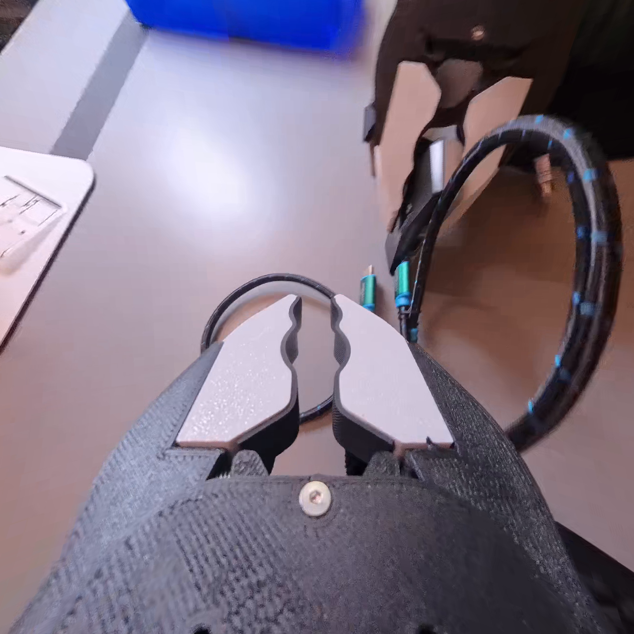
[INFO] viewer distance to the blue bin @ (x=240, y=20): 12.4 inches
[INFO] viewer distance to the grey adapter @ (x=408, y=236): 7.0 inches
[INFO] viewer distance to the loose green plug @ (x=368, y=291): 8.4 inches
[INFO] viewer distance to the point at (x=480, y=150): 4.4 inches
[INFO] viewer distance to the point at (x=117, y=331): 9.2 inches
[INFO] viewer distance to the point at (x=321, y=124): 11.3 inches
